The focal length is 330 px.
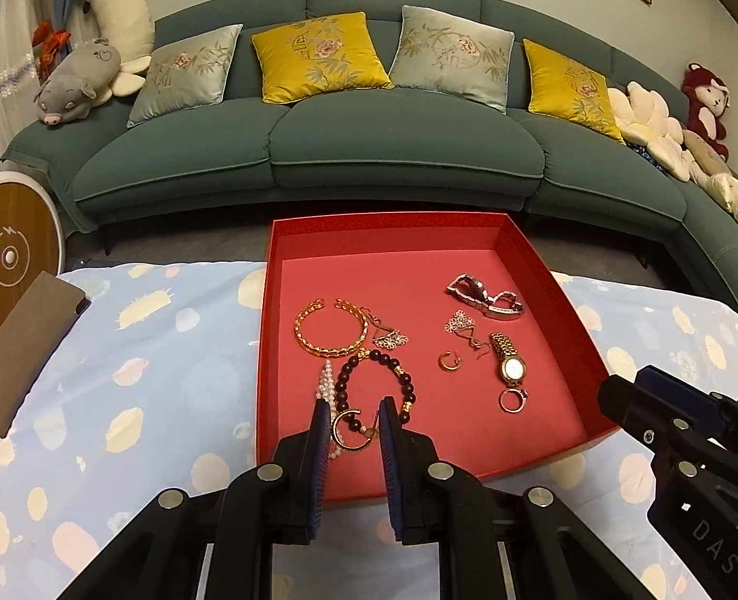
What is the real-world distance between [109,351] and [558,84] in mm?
1423

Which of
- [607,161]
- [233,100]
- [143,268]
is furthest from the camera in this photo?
[233,100]

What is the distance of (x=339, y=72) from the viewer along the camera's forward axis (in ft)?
2.824

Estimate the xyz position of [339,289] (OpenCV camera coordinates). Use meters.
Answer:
(-0.027, -0.010, 0.300)

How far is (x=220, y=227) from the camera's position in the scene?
1044 millimetres

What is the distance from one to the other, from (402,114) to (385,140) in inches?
5.01

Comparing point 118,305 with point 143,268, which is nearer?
point 118,305

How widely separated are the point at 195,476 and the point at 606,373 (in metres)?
0.302

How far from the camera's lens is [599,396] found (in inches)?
4.46

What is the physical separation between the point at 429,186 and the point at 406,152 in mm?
114

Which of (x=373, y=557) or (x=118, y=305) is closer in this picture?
(x=373, y=557)

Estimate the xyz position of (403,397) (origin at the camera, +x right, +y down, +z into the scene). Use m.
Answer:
(0.026, 0.070, 0.228)

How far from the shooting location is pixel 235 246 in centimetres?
97.5

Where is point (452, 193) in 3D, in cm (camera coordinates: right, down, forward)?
(21.8, -28.1, 80.9)

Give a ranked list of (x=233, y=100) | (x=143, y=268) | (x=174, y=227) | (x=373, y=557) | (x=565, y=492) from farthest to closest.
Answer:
(x=174, y=227) > (x=233, y=100) > (x=143, y=268) > (x=565, y=492) > (x=373, y=557)

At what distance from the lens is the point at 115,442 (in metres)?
0.182

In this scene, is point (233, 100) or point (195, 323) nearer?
point (195, 323)

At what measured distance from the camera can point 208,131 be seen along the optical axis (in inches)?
28.38

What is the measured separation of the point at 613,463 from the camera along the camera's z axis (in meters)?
0.185

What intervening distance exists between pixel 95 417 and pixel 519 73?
1.475 meters

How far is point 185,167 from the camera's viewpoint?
0.700 meters

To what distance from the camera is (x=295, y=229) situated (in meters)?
0.300

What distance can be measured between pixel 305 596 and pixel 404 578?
6.1cm
